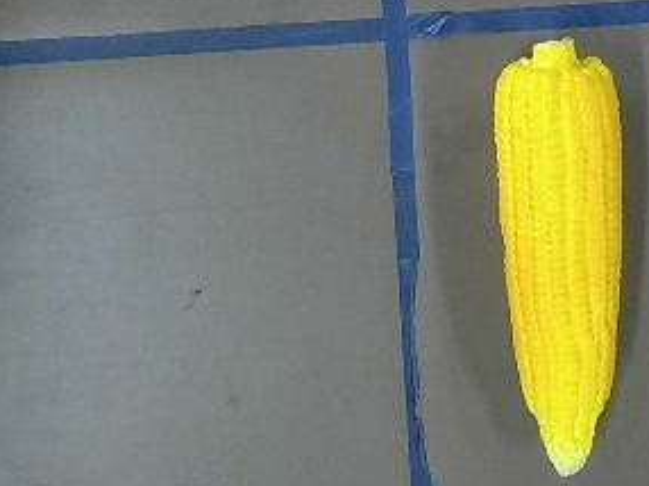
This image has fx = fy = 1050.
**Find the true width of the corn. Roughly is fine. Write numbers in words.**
forty-eight millimetres

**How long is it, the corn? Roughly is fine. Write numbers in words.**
one hundred ninety millimetres

